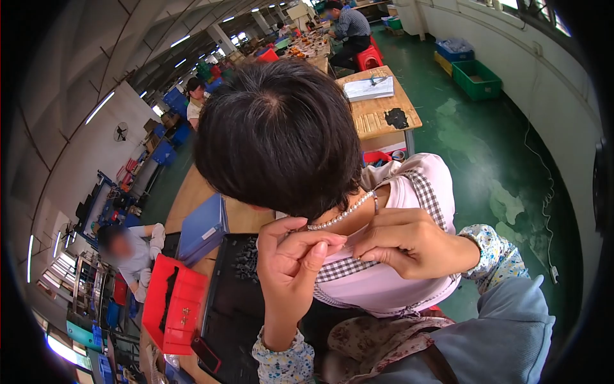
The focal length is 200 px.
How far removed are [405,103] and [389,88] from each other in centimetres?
14.6

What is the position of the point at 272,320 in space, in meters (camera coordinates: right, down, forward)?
(-0.040, 0.150, 0.182)

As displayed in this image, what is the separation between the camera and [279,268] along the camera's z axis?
190 mm

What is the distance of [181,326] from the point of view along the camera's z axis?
490mm

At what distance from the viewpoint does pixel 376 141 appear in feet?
3.968

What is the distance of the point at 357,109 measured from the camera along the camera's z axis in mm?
921

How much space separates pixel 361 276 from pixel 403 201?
11.6 cm

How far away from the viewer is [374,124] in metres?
0.814

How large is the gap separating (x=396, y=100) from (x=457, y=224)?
83.4 cm

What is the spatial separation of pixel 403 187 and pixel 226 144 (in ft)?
0.724

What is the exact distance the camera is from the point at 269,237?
19.2cm

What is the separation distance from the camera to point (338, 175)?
192mm

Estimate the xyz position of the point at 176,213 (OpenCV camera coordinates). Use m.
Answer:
(-0.893, 0.179, 1.111)

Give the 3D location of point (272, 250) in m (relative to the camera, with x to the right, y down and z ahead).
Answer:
(-0.036, 0.064, 0.191)

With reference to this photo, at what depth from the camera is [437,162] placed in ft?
0.856

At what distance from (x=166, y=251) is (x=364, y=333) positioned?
1095 millimetres

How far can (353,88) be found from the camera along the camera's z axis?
3.356ft

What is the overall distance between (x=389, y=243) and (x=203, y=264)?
0.819 metres
